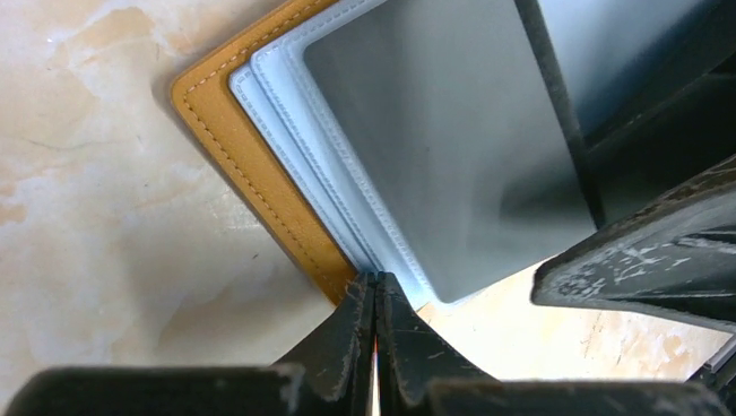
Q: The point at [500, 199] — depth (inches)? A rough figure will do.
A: ~5 in.
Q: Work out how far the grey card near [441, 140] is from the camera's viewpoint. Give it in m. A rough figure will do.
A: ~0.12 m.
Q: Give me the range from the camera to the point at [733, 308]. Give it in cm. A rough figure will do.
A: ~12 cm.
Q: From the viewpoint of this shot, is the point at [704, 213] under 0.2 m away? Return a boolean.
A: True
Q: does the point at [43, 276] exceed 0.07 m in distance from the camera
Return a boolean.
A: True
